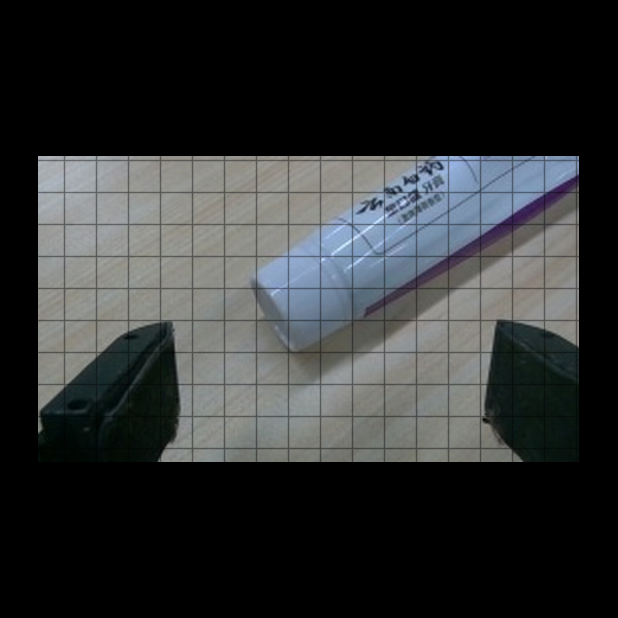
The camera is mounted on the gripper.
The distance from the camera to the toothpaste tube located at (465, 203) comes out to 5 inches.
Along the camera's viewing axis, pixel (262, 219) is 7 inches out.
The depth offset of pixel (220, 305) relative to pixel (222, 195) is -1 inch.
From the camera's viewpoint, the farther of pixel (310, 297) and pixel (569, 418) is pixel (310, 297).
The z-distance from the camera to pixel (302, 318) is 5 inches.
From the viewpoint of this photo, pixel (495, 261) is 6 inches away.
